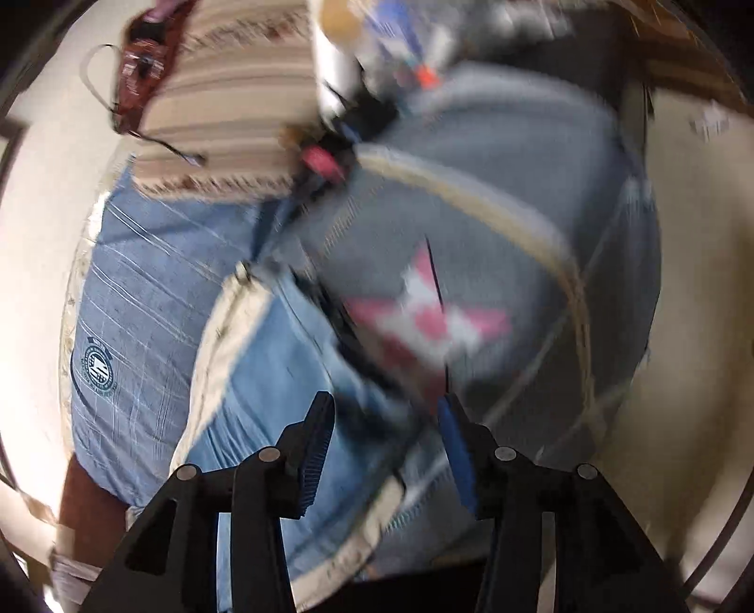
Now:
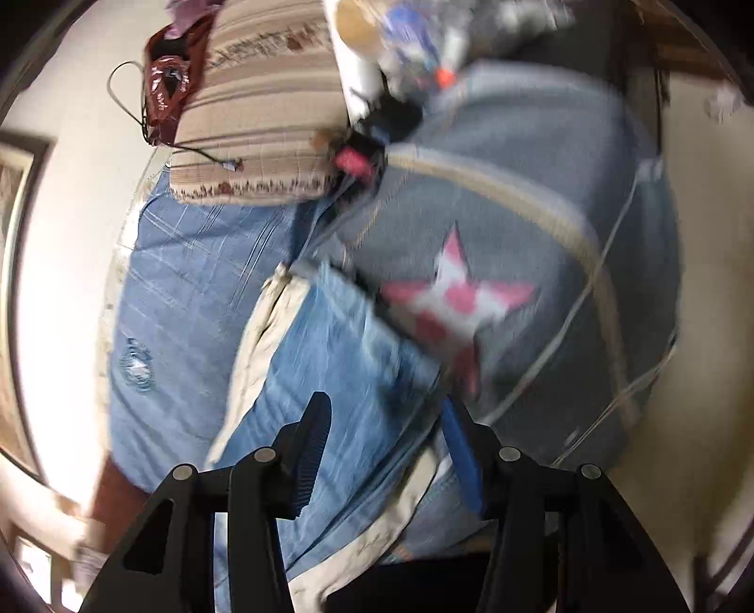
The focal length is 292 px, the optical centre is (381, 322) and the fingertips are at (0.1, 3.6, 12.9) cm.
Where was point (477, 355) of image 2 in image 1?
[448, 385]
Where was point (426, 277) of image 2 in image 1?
[395, 297]
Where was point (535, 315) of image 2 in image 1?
[510, 343]
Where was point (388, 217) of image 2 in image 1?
[356, 226]
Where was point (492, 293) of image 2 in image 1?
[465, 318]
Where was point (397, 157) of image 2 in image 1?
[368, 160]
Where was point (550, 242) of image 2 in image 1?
[528, 264]
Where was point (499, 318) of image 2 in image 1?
[472, 347]
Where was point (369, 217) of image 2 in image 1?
[335, 224]
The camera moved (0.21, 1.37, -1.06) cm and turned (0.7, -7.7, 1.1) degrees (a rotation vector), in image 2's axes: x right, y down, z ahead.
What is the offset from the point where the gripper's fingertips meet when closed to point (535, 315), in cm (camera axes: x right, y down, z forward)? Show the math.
In image 1: (510, 343)
Lens distortion: too large to triangulate
Depth ≈ 13.9 cm
Right of the camera ≈ 8.1 cm
Down from the camera ≈ -0.4 cm
Offset = (right, down, depth) - fingertips = (8.1, -0.4, 13.9) - (0.1, 3.6, 12.9) = (8.0, -4.0, 1.0) cm
Between the fingers? no
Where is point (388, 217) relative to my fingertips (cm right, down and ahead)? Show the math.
In image 1: (356, 226)
Lens distortion: small
Without the rotation = (356, 226) rotated by (-0.7, 7.7, -1.1) degrees = (394, 230)
Disparity in y = 230 - 217 = 13 px
Pixels from centre = 230 - 322 = -92 px
Depth = (focal length × move down - pixels from centre × move ahead) / disparity = (292 × 1.37 - (-92) × (-1.06)) / 13 = (400.04 - 97.52) / 13 = 302.52 / 13 = 23.3 cm
Right of the camera ≈ 0.6 cm
Down from the camera ≈ -8.7 cm
Offset = (right, down, depth) - fingertips = (0.6, -8.7, 23.3) - (0.1, 3.6, 12.9) = (0.5, -12.3, 10.4) cm
Between the fingers? no
